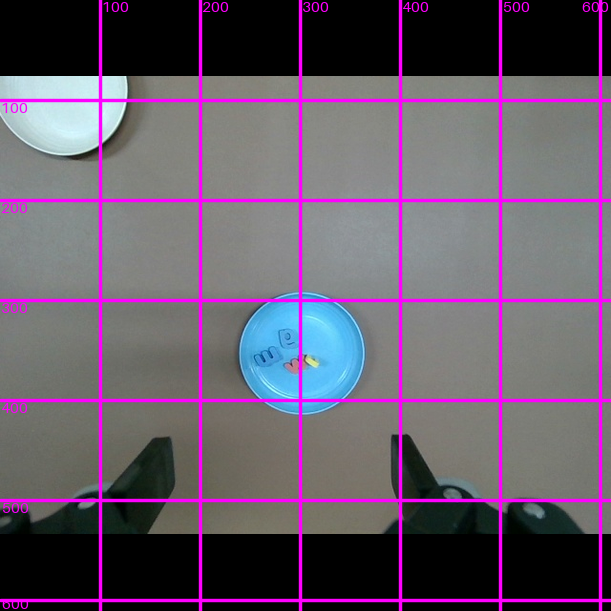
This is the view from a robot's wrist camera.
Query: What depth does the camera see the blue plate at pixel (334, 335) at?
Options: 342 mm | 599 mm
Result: 599 mm
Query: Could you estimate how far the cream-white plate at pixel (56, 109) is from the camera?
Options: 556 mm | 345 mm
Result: 556 mm
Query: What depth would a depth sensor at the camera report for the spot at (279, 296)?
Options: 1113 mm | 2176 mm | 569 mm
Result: 569 mm
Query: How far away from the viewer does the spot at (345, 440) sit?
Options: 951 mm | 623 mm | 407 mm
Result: 623 mm
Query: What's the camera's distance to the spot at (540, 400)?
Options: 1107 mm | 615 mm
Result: 615 mm
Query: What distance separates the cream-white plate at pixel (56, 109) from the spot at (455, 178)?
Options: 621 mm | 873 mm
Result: 621 mm
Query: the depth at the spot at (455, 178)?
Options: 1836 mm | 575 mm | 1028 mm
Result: 575 mm
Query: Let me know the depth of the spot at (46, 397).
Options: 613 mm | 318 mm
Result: 613 mm
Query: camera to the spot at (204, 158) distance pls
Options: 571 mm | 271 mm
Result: 571 mm
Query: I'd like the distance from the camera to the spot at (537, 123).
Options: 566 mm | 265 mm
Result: 566 mm
